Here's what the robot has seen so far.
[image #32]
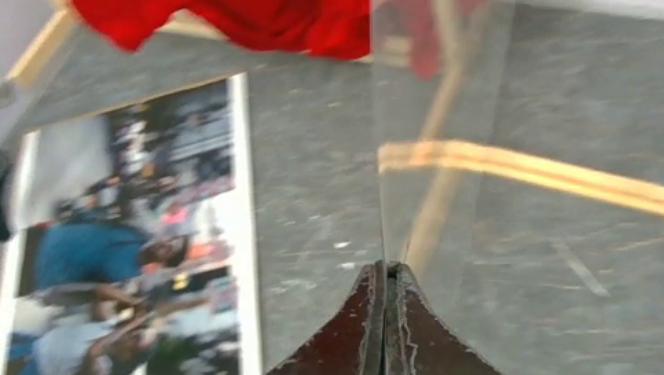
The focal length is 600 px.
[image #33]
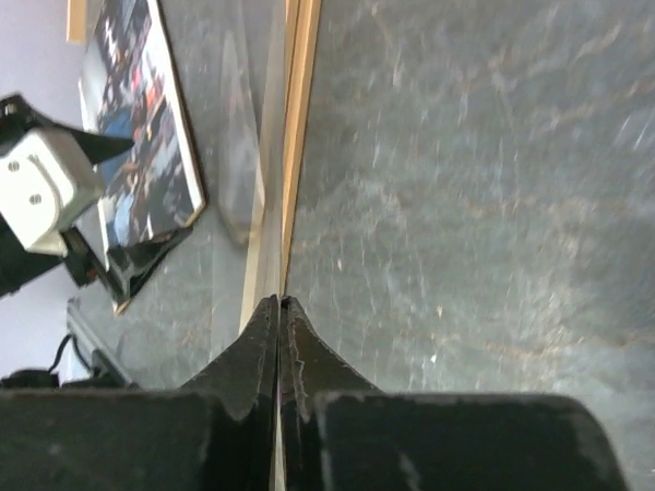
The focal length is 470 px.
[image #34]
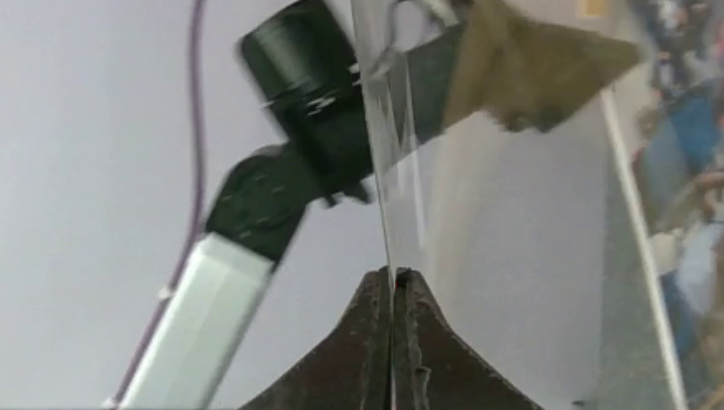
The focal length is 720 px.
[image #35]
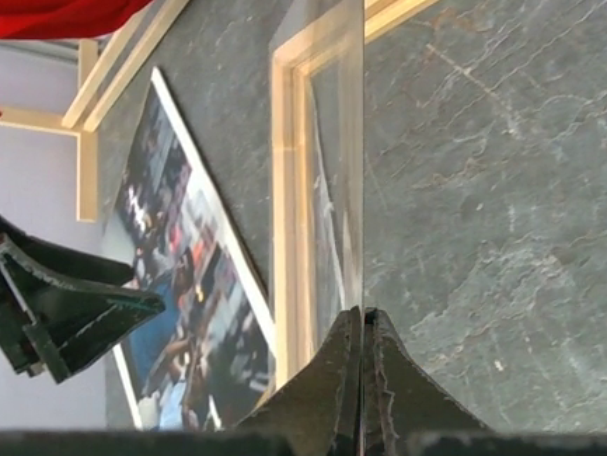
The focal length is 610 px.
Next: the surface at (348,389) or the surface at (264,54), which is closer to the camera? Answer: The surface at (348,389).
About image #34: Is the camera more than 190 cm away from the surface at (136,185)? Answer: No.
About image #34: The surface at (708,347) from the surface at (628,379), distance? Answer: Around 17.6 cm.
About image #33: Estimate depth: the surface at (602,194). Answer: Around 18.1 cm.
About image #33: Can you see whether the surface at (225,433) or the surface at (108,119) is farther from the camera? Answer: The surface at (108,119).
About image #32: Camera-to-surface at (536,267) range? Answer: Around 53.3 cm.
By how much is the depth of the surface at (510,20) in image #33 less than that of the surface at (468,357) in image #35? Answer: 7.6 cm.
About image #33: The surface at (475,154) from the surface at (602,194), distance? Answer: Around 5.5 cm.
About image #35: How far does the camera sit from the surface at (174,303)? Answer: Around 59.2 cm.
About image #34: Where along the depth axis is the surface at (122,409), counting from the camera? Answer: Around 49.1 cm.
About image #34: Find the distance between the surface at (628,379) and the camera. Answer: Around 68.0 cm.
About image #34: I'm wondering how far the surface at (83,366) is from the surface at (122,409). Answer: Around 40.8 cm.
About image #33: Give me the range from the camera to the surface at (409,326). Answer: Around 24.7 cm.
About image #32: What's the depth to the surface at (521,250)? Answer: Around 54.5 cm.
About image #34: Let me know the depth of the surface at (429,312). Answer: Around 11.4 cm.
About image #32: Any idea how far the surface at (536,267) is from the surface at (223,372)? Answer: Around 31.1 cm.
